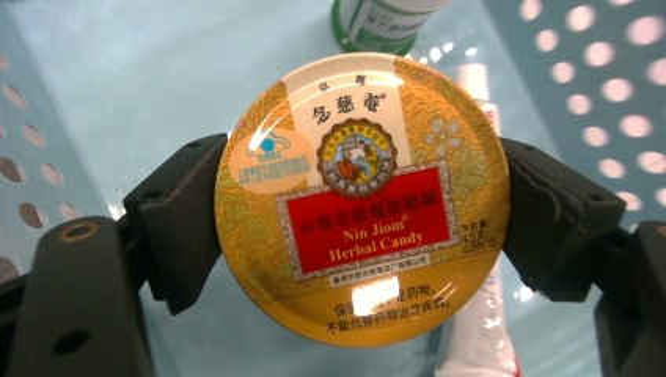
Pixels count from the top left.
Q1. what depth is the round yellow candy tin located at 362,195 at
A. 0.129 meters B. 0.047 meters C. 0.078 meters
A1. C.

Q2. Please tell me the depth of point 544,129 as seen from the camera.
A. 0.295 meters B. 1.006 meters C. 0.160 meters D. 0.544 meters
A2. C.

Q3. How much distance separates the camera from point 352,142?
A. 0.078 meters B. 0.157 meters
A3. A.

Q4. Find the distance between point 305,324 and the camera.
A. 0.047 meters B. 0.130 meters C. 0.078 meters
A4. C.

